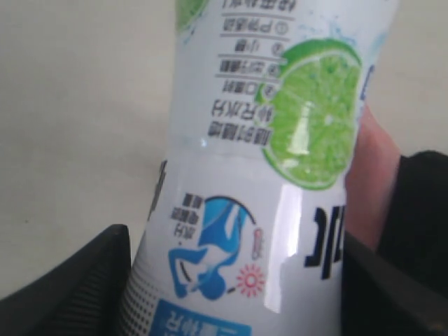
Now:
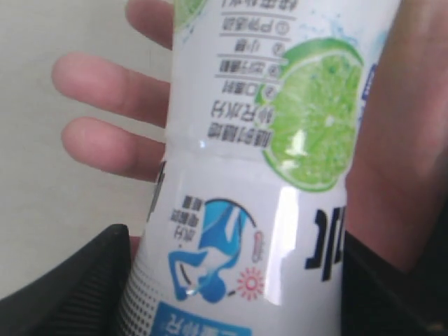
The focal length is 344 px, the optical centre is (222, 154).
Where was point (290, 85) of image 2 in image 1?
moved
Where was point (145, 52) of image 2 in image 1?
hidden
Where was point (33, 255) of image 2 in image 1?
hidden
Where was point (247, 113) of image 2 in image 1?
moved
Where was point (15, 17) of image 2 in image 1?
[115, 123]
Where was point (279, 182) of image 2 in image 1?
moved
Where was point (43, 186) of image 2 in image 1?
hidden
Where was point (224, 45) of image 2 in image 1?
moved
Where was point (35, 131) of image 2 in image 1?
[124, 201]
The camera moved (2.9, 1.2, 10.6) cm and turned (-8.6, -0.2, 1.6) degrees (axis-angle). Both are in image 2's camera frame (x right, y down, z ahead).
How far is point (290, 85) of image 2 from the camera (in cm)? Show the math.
Match in image 1: it moved, so can't triangulate
Depth ≈ 7.7 cm
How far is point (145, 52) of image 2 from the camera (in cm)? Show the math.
Match in image 1: hidden, so can't triangulate
Depth ≈ 21.0 cm
